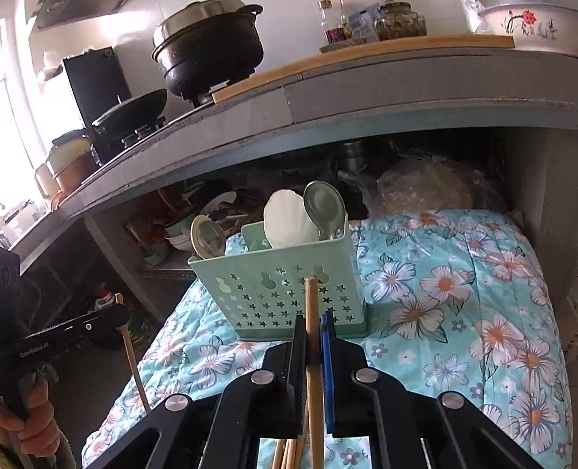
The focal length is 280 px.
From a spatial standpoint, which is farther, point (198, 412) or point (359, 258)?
point (359, 258)

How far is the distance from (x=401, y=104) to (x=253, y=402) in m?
0.342

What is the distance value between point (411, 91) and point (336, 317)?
288 millimetres

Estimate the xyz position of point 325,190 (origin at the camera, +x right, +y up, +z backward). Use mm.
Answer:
(36, 43, -270)

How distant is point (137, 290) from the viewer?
1.100 metres

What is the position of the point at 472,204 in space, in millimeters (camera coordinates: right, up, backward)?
(381, 70, -490)

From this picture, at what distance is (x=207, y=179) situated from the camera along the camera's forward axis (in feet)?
4.156

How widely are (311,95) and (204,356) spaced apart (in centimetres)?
38.8

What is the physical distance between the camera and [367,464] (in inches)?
6.91

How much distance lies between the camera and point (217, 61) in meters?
0.540

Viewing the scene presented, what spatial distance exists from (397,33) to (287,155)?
1.623ft

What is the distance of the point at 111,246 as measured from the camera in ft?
3.177

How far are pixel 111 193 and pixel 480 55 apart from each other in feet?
2.708

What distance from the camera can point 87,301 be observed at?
1.160m

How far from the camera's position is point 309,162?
0.876 metres

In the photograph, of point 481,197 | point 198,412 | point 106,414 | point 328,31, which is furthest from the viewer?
point 106,414

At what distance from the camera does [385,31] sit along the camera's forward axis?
0.492 meters

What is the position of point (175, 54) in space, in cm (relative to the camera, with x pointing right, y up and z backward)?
(-27.6, 42.9, -52.0)

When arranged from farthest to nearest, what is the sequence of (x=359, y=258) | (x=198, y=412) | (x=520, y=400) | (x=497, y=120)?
1. (x=359, y=258)
2. (x=497, y=120)
3. (x=520, y=400)
4. (x=198, y=412)

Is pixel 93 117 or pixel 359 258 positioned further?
pixel 93 117

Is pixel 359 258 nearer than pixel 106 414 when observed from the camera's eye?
Yes

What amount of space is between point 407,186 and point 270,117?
30.5 cm

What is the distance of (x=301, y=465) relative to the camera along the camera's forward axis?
0.645 ft
